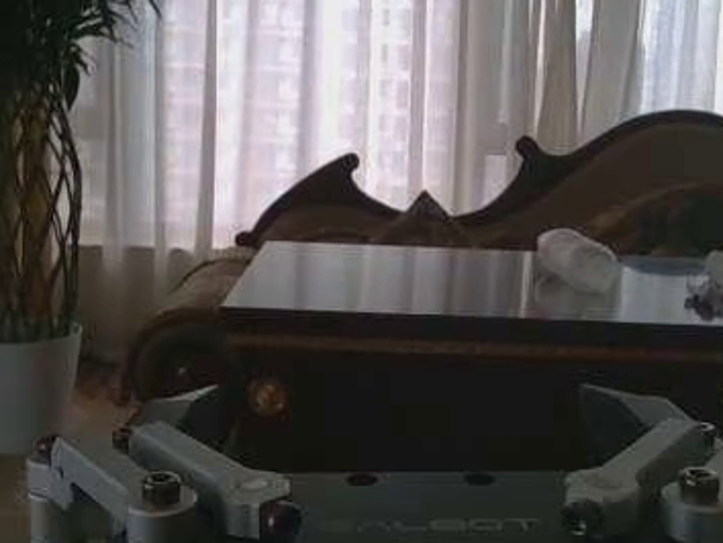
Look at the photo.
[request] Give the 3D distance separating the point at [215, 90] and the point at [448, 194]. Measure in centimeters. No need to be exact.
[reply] 96 centimeters
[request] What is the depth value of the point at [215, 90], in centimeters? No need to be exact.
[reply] 295 centimeters
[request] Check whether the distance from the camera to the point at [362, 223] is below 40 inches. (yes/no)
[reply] no
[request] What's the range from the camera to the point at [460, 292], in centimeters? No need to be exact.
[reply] 95 centimeters
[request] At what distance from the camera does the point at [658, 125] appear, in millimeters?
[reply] 2415 millimeters
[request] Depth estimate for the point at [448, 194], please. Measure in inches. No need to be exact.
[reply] 121 inches
